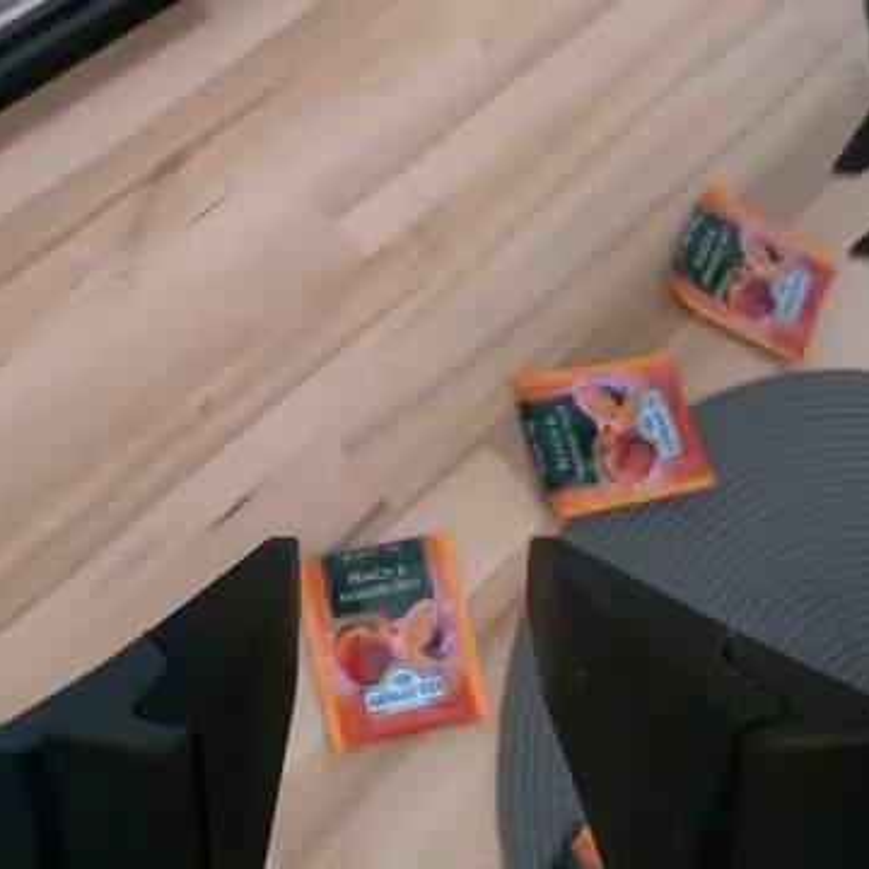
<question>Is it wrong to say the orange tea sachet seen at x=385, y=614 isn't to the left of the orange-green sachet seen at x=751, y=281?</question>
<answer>Yes.</answer>
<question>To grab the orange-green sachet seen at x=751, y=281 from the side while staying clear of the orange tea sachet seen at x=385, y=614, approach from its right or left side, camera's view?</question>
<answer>Right.</answer>
